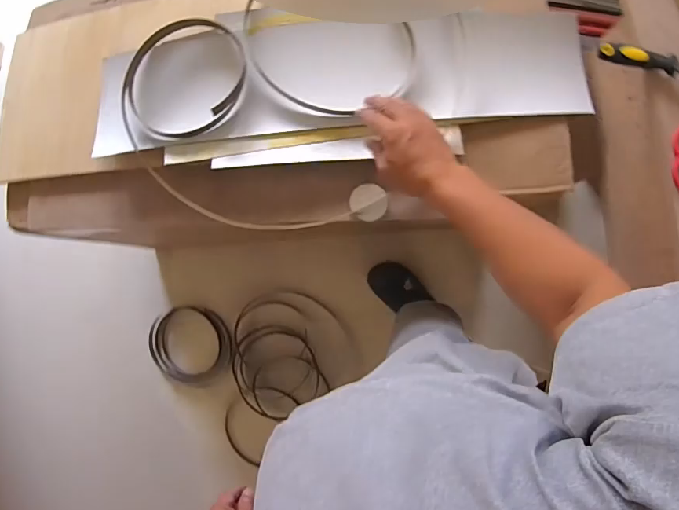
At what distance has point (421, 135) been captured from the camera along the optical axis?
1.678 ft

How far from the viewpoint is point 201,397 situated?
1.370 metres

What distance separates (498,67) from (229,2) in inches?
17.21

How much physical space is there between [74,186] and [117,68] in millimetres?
207

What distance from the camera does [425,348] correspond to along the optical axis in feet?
1.852

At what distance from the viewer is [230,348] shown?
53.20 inches

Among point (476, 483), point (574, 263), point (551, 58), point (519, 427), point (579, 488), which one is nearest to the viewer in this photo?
point (579, 488)

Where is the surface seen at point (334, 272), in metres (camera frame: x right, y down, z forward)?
(-0.013, 0.047, 1.331)

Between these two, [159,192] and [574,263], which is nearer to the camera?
[574,263]

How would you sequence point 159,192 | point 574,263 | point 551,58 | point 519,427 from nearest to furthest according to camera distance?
point 519,427 < point 574,263 < point 551,58 < point 159,192

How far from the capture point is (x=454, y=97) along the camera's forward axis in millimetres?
649

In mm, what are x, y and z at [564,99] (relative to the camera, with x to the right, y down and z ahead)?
(342, -235, 653)

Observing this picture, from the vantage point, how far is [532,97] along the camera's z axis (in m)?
0.650

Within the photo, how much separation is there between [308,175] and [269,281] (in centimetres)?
70.7

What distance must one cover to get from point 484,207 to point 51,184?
68.6 cm

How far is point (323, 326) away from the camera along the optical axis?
1.328 meters

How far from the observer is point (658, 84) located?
0.508 m

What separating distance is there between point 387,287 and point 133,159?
0.804 meters

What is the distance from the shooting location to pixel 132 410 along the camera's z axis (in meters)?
1.430

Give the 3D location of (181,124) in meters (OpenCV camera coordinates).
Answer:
(-0.230, -0.184, 0.654)

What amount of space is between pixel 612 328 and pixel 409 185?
0.915 ft

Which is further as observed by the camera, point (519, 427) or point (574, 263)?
point (574, 263)
